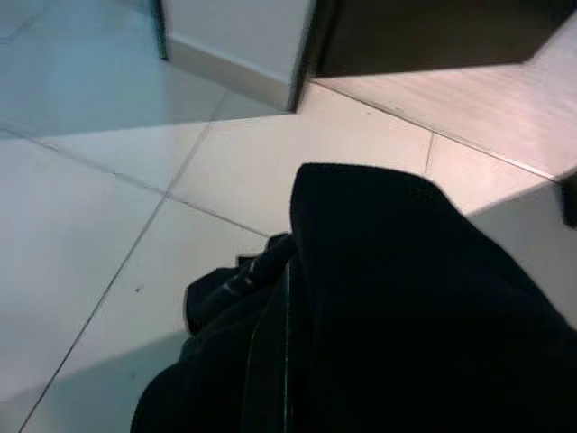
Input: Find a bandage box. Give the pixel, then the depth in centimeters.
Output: This image doesn't seem to have a bandage box in it.
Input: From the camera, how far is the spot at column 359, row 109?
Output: 101.3 cm
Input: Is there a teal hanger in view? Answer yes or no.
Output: no
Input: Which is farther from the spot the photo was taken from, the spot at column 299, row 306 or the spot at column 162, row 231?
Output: the spot at column 162, row 231
